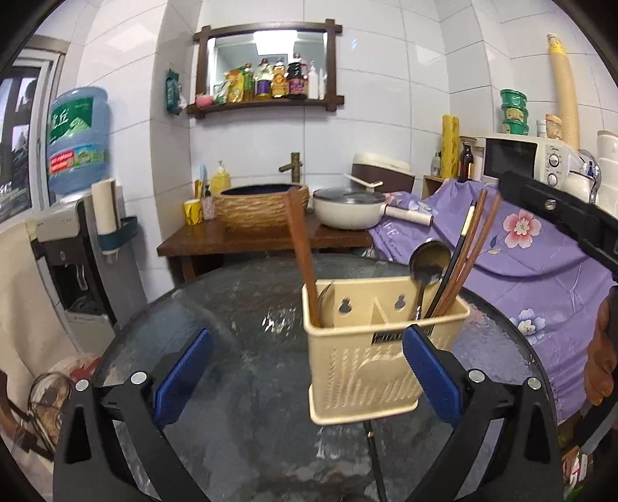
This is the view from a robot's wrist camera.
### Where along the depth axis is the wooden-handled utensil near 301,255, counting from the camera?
approximately 199 millimetres

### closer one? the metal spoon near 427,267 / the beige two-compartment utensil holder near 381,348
the beige two-compartment utensil holder

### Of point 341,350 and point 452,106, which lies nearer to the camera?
point 341,350

